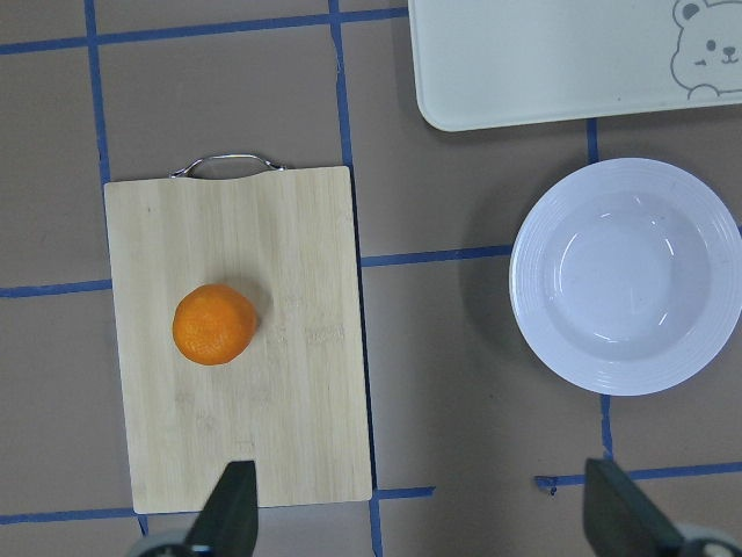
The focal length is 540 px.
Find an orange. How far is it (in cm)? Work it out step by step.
Position in the image: (215, 325)
Opposite edges: (186, 358), (239, 292)
Apparent size = √((239 − 186)² + (358 − 292)²) = 85 px
Physical size ≈ 7.4 cm
Distance = focal length × physical size / apparent size = 540 × 7.4 / 85 = 47.0 cm
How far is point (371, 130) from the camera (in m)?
0.53
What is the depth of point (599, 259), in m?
0.53
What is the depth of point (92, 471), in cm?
55.6
